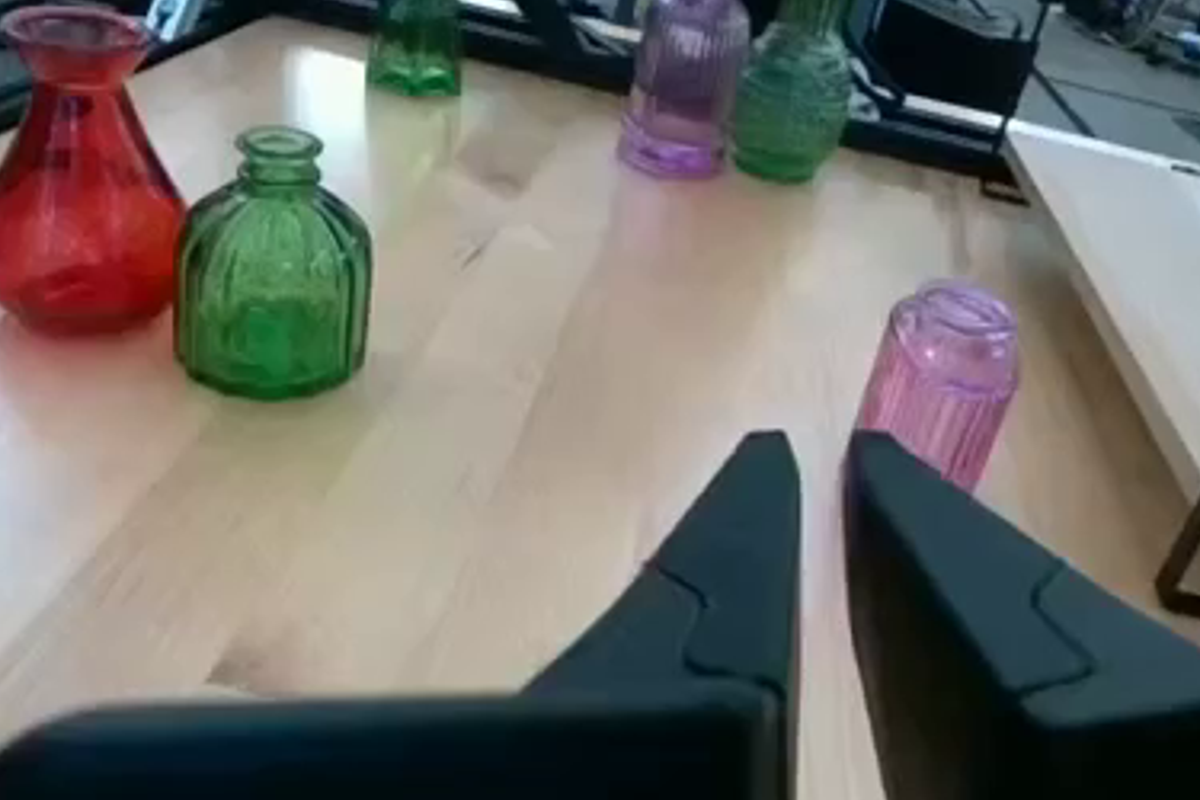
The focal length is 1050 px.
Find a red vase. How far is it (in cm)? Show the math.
Location: (81, 206)
Opposite edges: (64, 330), (106, 10)
Apparent span = √((106 - 64)² + (330 - 10)²) = 323 px
Actual span ≈ 10.8 cm
Depth = focal length · actual span / apparent span = 1050 · 10.8 / 323 = 35.1 cm
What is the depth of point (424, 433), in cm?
34.5
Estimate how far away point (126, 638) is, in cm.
25.2
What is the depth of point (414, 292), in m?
0.423
